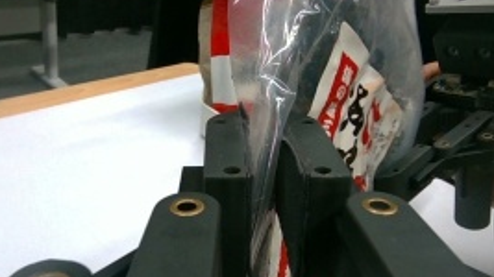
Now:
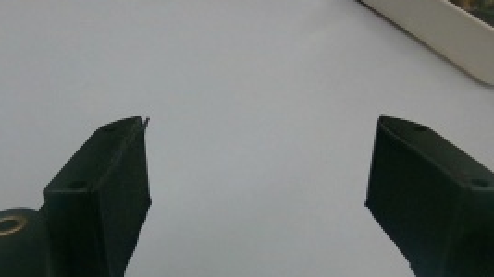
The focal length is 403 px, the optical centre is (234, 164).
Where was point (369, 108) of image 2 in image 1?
hidden
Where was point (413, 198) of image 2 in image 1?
on the gripper
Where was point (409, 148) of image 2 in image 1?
on the gripper
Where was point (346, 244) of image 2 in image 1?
out of view
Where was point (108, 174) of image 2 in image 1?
on the gripper
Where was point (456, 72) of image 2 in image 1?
hidden
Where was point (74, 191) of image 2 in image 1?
on the gripper
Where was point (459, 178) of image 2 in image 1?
on the gripper
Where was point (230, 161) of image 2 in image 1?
out of view
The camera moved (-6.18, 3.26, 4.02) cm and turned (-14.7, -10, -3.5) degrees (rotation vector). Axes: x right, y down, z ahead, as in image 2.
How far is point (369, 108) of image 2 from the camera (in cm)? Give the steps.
Match in image 1: hidden, so can't triangulate
Depth ≈ 32.4 cm
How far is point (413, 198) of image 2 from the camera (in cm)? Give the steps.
Match in image 1: it moves with the camera, so can't triangulate
Depth ≈ 9.0 cm
